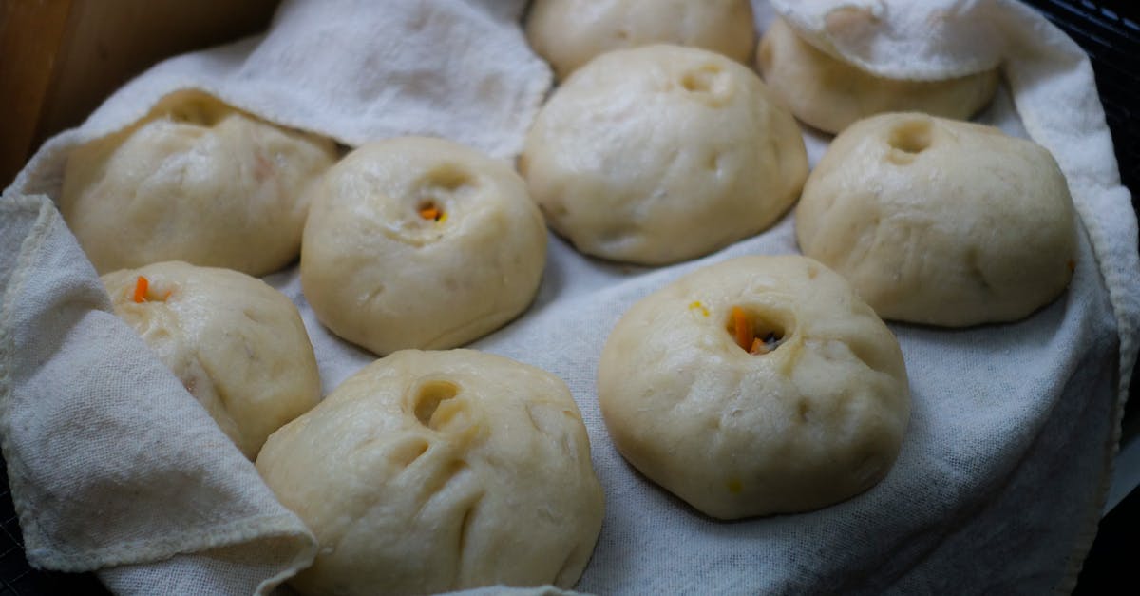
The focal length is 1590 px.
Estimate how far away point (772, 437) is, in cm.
42.3
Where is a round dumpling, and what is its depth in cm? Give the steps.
Pixel: (754, 388)
Edges: (598, 374), (907, 402)
Size in pixels = √((907 - 598)² + (402 - 374)²) = 310 px
Physical size ≈ 8.5 cm
Distance from the camera = focal length × physical size / size in pixels = 1590 × 8.5 / 310 = 43.6 cm
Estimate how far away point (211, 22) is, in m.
0.567
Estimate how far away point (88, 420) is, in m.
0.402
